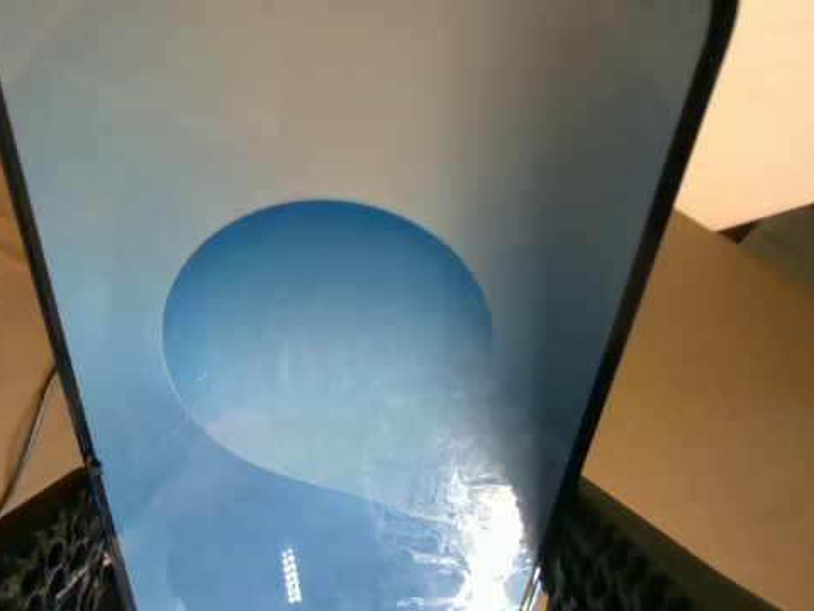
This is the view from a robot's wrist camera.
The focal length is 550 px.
- How far should you strafe to line up with the phone? (Unit: centimeters)
= 0.2 to the right
- Going by the picture from the wrist, should the gripper shift up or shift down to point at the phone?
= up
- How far into the scene is the phone, counting from the camera? (Unit: centimeters) Leave out the unit.
= 6.4
